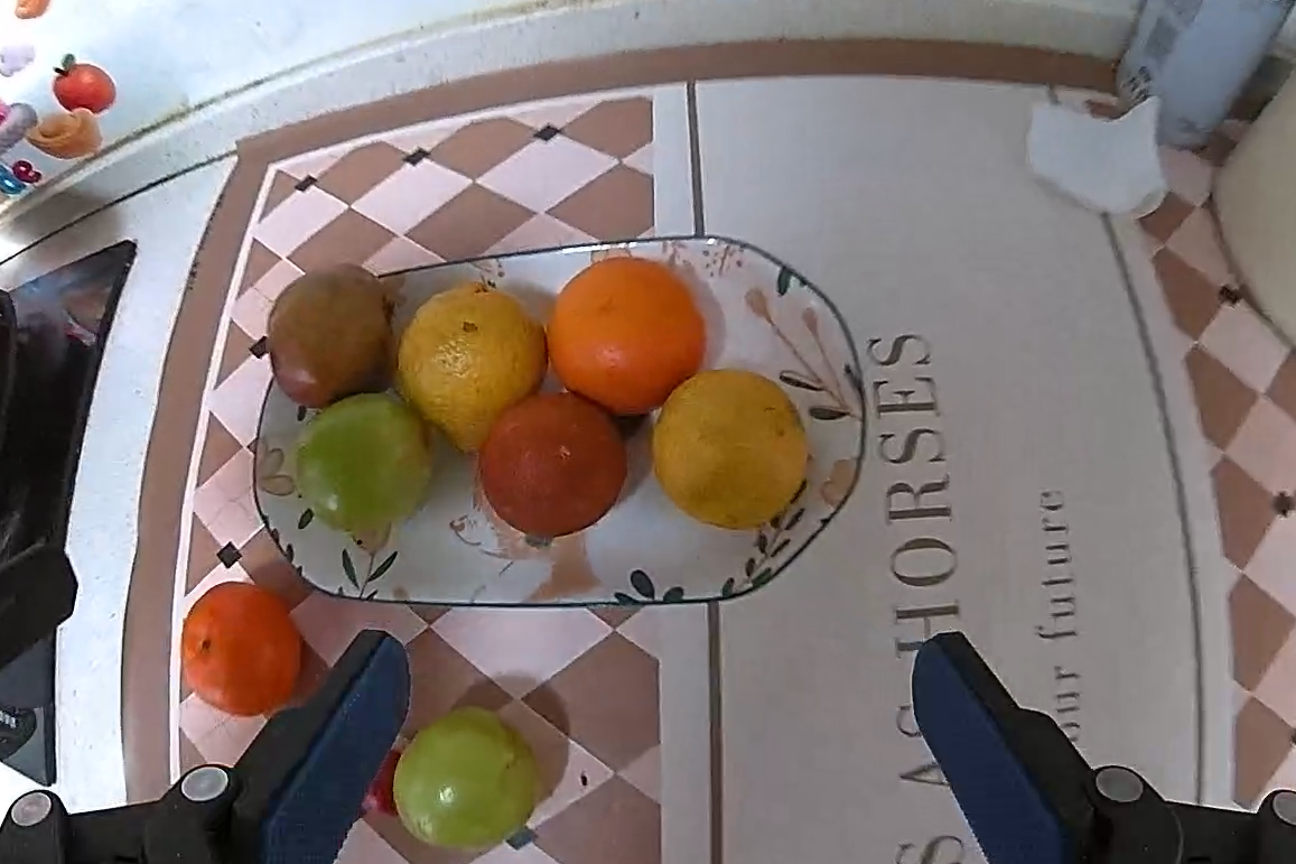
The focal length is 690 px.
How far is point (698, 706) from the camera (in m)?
0.263
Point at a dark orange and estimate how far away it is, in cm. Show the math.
Pixel: (628, 333)
Endpoints: (568, 386), (682, 280)
Size in the image = sqrt((682 - 568)^2 + (386 - 280)^2) = 156 px
Real size ≈ 6.0 cm
Depth = focal length * real size / size in the image = 690 * 6.0 / 156 = 26.5 cm
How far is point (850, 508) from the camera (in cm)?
27.9
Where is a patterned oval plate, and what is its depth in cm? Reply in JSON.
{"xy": [772, 323], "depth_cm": 29.2}
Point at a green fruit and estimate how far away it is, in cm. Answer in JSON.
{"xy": [467, 778], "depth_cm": 22.1}
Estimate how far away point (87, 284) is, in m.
0.396
